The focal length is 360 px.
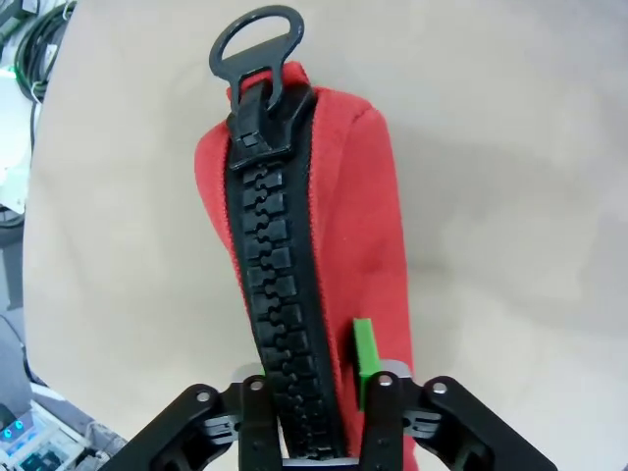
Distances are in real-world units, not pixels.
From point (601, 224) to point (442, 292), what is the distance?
0.371ft

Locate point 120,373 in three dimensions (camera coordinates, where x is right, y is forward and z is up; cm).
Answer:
(-15.3, 24.0, -10.3)

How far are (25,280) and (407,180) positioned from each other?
32.5 cm

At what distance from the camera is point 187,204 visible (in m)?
0.207

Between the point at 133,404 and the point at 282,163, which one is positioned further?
the point at 133,404

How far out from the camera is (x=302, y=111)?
4.10 inches

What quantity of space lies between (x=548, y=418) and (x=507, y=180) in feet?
0.561

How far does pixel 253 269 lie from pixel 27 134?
1.550 ft

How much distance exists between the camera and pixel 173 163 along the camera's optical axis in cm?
20.4

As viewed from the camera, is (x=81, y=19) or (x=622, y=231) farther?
(x=81, y=19)

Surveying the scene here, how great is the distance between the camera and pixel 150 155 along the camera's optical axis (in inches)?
8.11

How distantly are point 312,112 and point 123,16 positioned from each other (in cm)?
20.4

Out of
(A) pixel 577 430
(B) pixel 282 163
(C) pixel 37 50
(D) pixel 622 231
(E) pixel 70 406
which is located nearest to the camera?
(B) pixel 282 163

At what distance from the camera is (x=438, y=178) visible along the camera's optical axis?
182mm

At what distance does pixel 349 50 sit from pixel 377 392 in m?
0.170

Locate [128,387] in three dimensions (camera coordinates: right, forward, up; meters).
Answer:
(-0.148, 0.242, -0.115)

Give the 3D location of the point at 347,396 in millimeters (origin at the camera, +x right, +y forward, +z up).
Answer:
(12, 115, -53)

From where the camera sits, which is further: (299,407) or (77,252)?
(77,252)

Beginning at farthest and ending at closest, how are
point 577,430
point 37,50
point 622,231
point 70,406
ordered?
point 70,406 → point 37,50 → point 577,430 → point 622,231

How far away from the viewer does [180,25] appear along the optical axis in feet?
0.620

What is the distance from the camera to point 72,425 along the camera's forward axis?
1501 millimetres

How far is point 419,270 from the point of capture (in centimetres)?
19.2

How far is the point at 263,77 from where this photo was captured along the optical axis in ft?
0.367
